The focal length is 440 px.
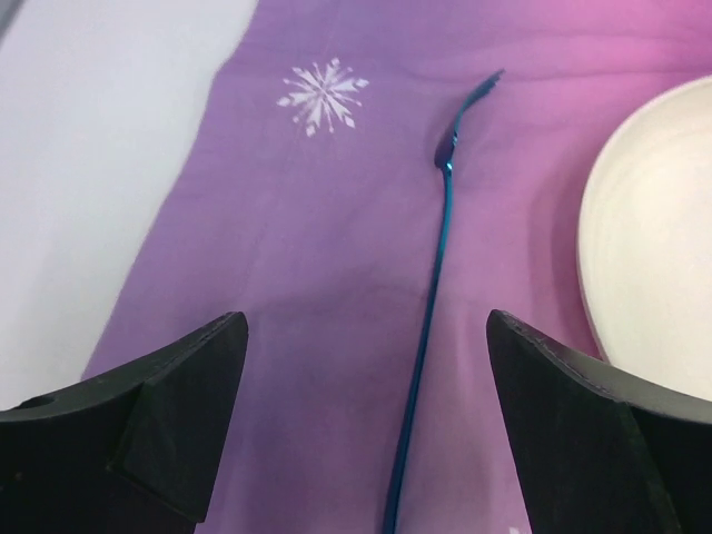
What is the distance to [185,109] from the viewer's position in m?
0.22

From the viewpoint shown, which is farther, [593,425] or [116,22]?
[116,22]

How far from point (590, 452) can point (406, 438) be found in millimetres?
86

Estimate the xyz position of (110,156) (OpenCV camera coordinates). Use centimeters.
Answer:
(-12.0, -5.3, 20.7)

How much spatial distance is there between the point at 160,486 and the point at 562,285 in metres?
0.16

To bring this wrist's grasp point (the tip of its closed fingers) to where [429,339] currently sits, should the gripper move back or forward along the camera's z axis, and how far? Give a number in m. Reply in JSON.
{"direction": "forward", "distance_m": 0.023}

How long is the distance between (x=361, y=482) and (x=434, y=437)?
3.1 cm

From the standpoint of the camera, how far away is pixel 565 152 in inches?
8.04

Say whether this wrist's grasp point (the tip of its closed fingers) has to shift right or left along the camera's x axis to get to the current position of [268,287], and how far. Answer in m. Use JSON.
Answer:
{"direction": "left", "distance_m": 0.039}

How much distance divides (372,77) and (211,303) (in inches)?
5.42

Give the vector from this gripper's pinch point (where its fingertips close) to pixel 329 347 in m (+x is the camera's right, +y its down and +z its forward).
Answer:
(-0.013, 0.012, 0.022)

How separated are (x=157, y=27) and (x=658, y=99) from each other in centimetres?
25.5

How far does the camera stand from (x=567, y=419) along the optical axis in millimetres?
89

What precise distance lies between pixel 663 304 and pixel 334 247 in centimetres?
13.7

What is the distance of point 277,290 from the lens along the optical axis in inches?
7.08

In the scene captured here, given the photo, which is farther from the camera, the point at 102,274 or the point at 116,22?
the point at 116,22

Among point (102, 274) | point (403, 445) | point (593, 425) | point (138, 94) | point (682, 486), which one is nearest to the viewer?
point (682, 486)

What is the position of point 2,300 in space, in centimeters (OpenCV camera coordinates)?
(-15.1, 1.4, 18.0)

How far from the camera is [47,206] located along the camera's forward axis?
19.7cm

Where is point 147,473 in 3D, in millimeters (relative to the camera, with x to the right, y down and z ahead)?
(-42, 41, 85)

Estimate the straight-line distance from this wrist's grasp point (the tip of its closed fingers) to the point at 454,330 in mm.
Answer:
44

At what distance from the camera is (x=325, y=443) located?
6.22 inches

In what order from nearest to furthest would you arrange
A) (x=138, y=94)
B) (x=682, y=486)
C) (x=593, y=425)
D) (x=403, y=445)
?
(x=682, y=486), (x=593, y=425), (x=403, y=445), (x=138, y=94)

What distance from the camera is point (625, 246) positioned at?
18.1cm

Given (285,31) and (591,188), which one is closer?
(591,188)

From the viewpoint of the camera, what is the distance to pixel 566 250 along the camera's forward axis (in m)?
0.18

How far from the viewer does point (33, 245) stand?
0.19 meters
